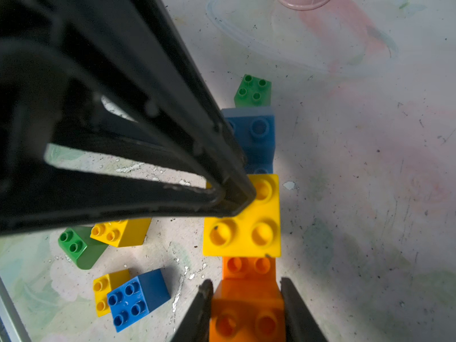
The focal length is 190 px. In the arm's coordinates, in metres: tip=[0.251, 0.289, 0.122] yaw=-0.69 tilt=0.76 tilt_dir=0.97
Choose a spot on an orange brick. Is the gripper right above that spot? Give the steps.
Orange brick: at (248, 307)
Spot straight below the gripper: (243, 287)
Offset right in the image: about 0.004 m
Offset up in the image: about -0.002 m
Image right, in the arm's axes = (cos(yaw), sin(yaw)) = (cos(-0.69), sin(-0.69)) = (0.771, -0.637)
Image up, in the arm's axes = (-sin(yaw), cos(yaw)) = (0.637, 0.771)
Move = offset right * image right + offset up * image up = 0.004 * (0.771, -0.637) + (-0.002) * (0.637, 0.771) = (0.002, -0.004) m
Goal = tip + move = (0.251, 0.289) + (0.002, -0.004) = (0.253, 0.285) m
Length of the move = sqrt(0.002^2 + (-0.004)^2) = 0.004 m
Lined up (within 0.02 m)? 0.004 < 0.02, so yes
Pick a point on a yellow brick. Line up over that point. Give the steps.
Yellow brick: at (124, 233)
Spot straight below the gripper: (243, 287)
Offset right in the image: about -0.122 m
Offset up in the image: about 0.027 m
Image right, in the arm's axes = (cos(yaw), sin(yaw)) = (cos(-0.69), sin(-0.69)) = (0.771, -0.637)
Image up, in the arm's axes = (-sin(yaw), cos(yaw)) = (0.637, 0.771)
Move = offset right * image right + offset up * image up = -0.122 * (0.771, -0.637) + 0.027 * (0.637, 0.771) = (-0.077, 0.099) m
Goal = tip + move = (0.251, 0.289) + (-0.077, 0.099) = (0.174, 0.388) m
Length of the move = sqrt((-0.077)^2 + 0.099^2) = 0.125 m
Lined up before the move (within 0.02 m)? 0.125 >= 0.02, so no
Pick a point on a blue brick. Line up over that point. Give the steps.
Blue brick: at (141, 295)
Spot straight below the gripper: (243, 287)
Offset right in the image: about -0.096 m
Offset up in the image: about -0.022 m
Image right, in the arm's axes = (cos(yaw), sin(yaw)) = (cos(-0.69), sin(-0.69)) = (0.771, -0.637)
Image up, in the arm's axes = (-sin(yaw), cos(yaw)) = (0.637, 0.771)
Move = offset right * image right + offset up * image up = -0.096 * (0.771, -0.637) + (-0.022) * (0.637, 0.771) = (-0.088, 0.044) m
Goal = tip + move = (0.251, 0.289) + (-0.088, 0.044) = (0.163, 0.333) m
Length of the move = sqrt((-0.088)^2 + 0.044^2) = 0.098 m
Lined up before the move (within 0.02 m)? 0.098 >= 0.02, so no
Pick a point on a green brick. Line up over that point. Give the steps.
Green brick: at (253, 91)
Spot straight below the gripper: (243, 287)
Offset right in the image: about 0.004 m
Offset up in the image: about 0.166 m
Image right, in the arm's axes = (cos(yaw), sin(yaw)) = (cos(-0.69), sin(-0.69)) = (0.771, -0.637)
Image up, in the arm's axes = (-sin(yaw), cos(yaw)) = (0.637, 0.771)
Move = offset right * image right + offset up * image up = 0.004 * (0.771, -0.637) + 0.166 * (0.637, 0.771) = (0.109, 0.125) m
Goal = tip + move = (0.251, 0.289) + (0.109, 0.125) = (0.360, 0.414) m
Length of the move = sqrt(0.109^2 + 0.125^2) = 0.166 m
Lined up before the move (within 0.02 m)? 0.166 >= 0.02, so no
